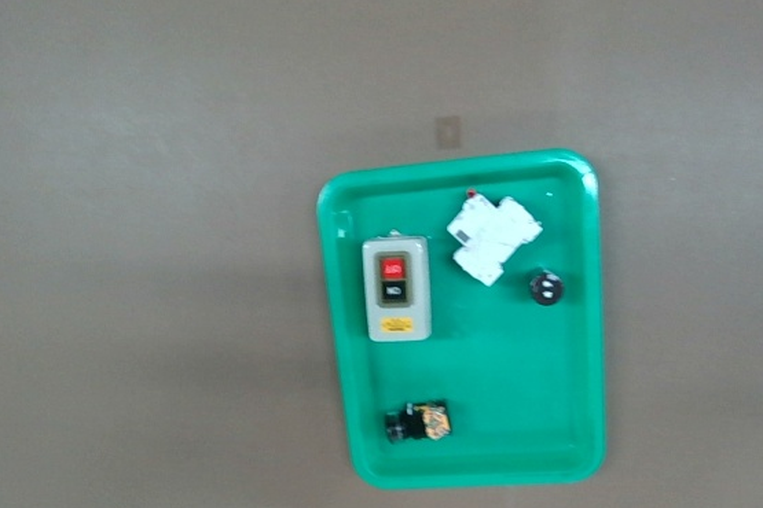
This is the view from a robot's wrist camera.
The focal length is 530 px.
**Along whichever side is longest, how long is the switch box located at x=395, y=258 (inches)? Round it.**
4 inches

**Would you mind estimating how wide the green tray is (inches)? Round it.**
10 inches

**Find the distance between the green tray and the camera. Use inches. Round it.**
22 inches

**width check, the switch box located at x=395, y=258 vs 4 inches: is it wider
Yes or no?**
no

